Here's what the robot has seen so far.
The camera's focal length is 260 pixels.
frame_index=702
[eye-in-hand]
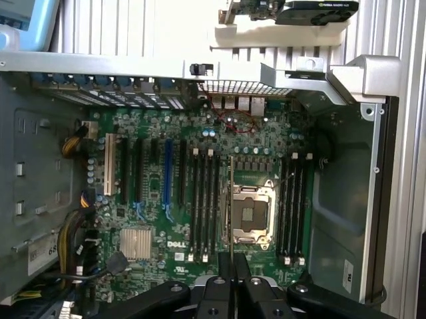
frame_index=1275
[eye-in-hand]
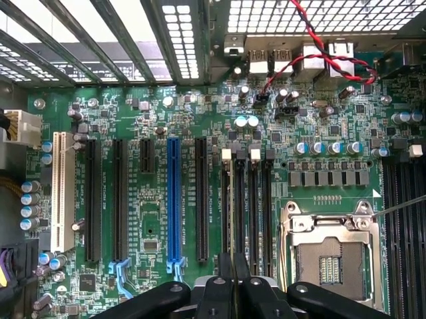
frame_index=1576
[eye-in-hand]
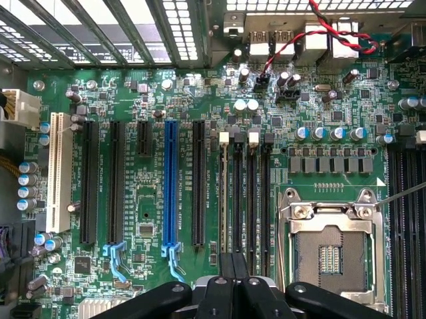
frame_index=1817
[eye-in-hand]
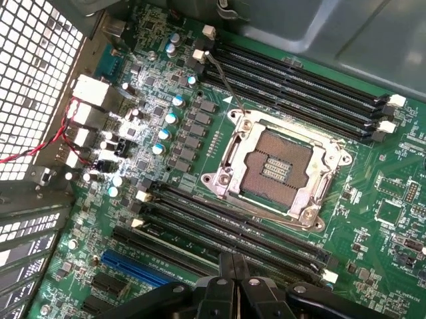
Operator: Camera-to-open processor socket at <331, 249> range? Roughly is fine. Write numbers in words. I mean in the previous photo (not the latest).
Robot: Nineteen centimetres.
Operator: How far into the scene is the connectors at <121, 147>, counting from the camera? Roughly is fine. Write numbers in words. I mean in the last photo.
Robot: Twenty-one centimetres.
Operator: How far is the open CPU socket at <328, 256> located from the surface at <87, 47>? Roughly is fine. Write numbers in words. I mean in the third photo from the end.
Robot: Twenty-one centimetres.
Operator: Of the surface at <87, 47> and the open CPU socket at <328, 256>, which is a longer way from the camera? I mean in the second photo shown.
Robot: The open CPU socket at <328, 256>.
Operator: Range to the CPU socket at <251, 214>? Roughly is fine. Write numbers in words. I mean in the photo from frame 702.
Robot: Thirty-eight centimetres.
